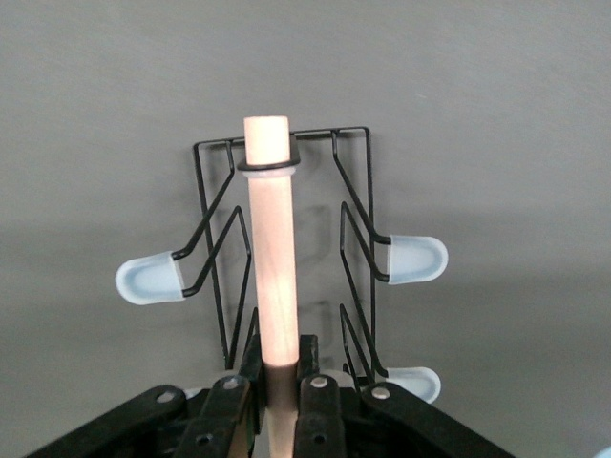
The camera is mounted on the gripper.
The distance from the camera to the point at (496, 415) is 37.9 cm.
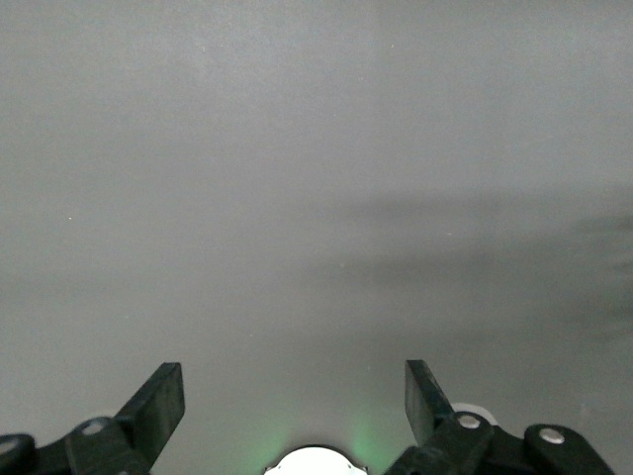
The distance from the camera to the point at (483, 83) is 47.2 cm.
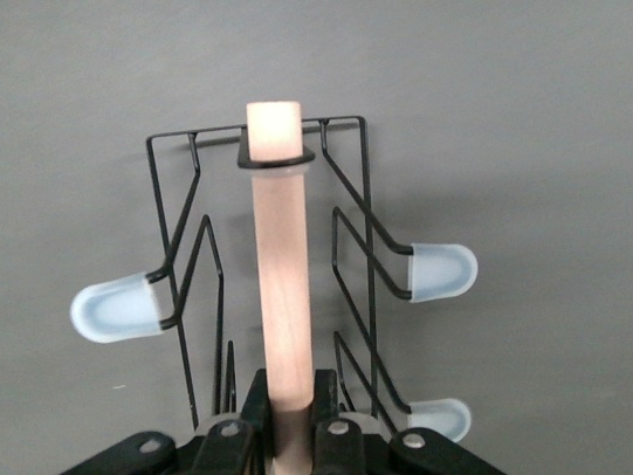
The distance from the camera to the point at (392, 122) is 30.9 cm.
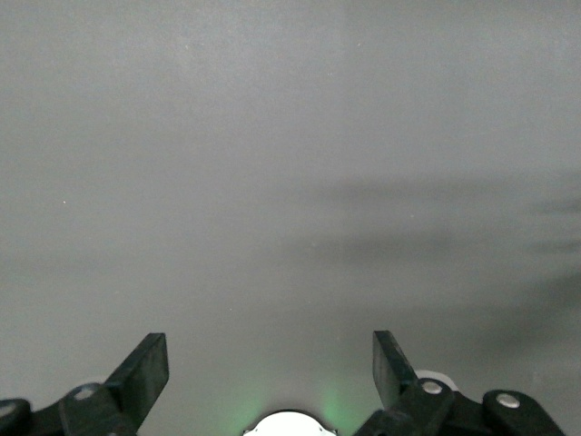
The distance from the camera to the point at (326, 385) is 64.5 cm.
